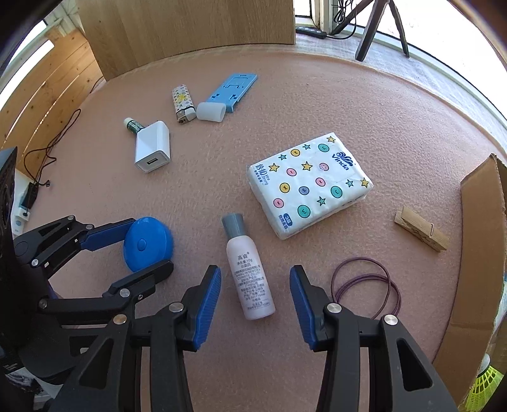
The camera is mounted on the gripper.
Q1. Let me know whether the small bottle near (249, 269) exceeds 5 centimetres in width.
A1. no

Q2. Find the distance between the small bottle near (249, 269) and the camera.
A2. 119 millimetres from the camera.

